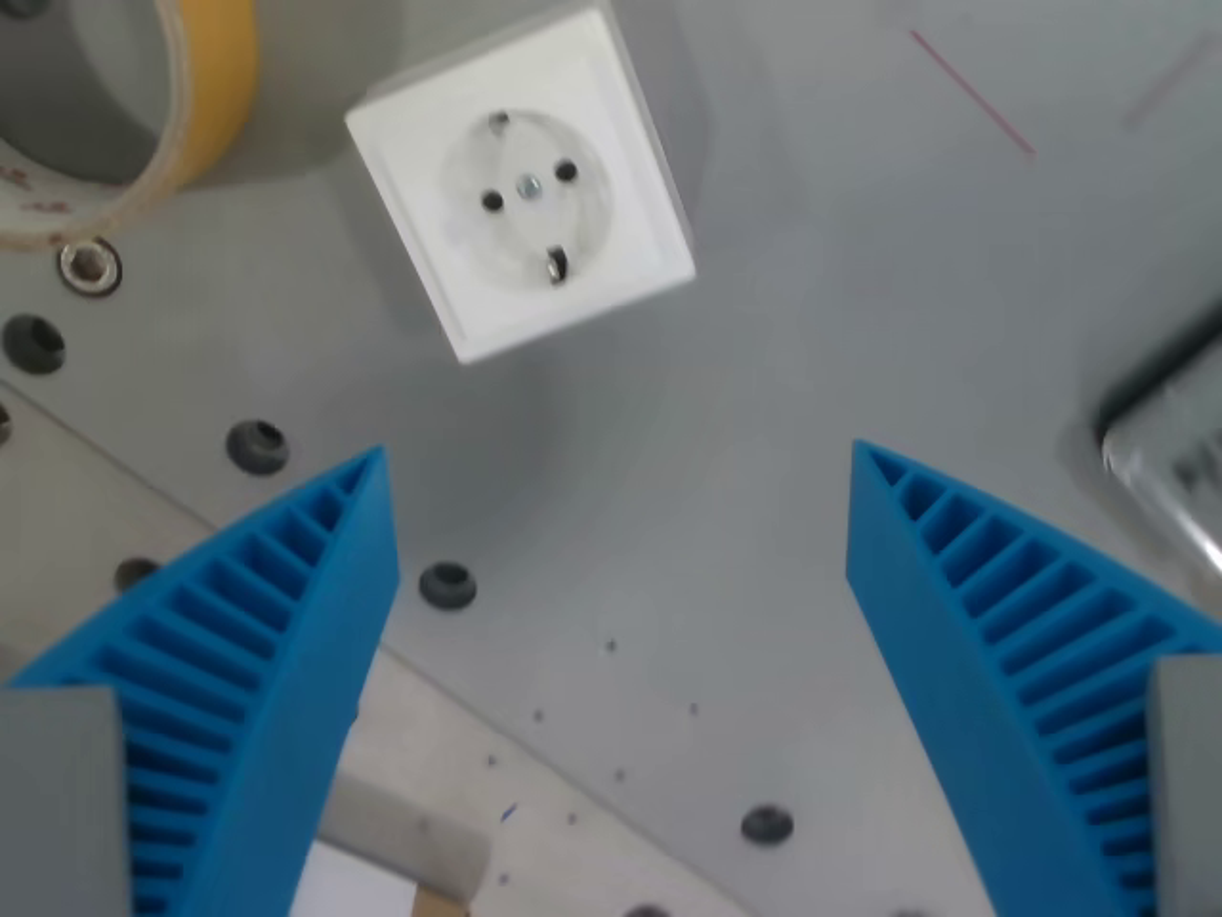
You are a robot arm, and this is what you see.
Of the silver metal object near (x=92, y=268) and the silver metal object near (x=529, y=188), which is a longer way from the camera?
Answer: the silver metal object near (x=92, y=268)
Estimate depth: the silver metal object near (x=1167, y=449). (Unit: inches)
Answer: 12.7 inches
